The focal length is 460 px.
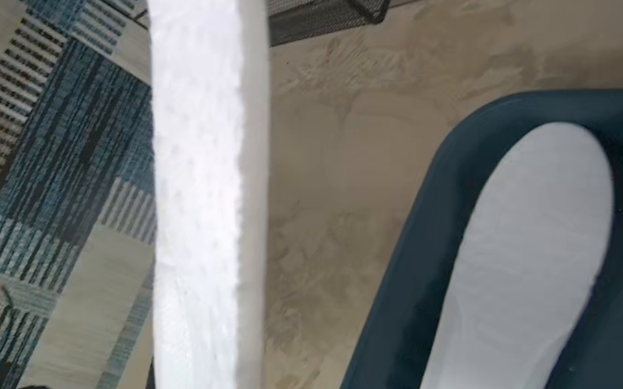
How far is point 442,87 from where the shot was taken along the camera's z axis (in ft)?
1.39

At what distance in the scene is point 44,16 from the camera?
58.5 centimetres

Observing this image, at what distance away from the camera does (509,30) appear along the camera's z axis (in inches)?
15.69

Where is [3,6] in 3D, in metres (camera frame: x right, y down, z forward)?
(-0.407, -0.231, 0.552)

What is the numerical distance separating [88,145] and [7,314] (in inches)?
9.74

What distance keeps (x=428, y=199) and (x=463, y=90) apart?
13.7 centimetres

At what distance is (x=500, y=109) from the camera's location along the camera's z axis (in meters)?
0.30

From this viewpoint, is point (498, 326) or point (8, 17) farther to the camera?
point (8, 17)

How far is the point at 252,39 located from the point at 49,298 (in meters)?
0.69

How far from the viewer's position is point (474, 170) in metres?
0.32

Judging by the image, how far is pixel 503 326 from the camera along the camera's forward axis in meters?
0.29

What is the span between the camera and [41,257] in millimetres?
618

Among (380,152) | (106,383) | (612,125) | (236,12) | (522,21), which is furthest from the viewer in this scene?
(106,383)

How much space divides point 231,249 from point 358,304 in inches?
12.77

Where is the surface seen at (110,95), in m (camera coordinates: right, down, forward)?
(-0.302, -0.139, 0.653)

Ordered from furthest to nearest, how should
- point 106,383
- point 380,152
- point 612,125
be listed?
1. point 106,383
2. point 380,152
3. point 612,125

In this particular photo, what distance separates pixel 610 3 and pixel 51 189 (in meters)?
0.65

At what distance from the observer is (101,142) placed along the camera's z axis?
652 millimetres

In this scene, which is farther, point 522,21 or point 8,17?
point 8,17

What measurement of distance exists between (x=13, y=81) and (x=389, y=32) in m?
0.49

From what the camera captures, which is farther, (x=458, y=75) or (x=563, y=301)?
(x=458, y=75)

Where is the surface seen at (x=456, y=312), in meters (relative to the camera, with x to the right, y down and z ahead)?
(0.088, 0.069, 0.309)

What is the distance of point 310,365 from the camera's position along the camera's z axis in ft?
1.33
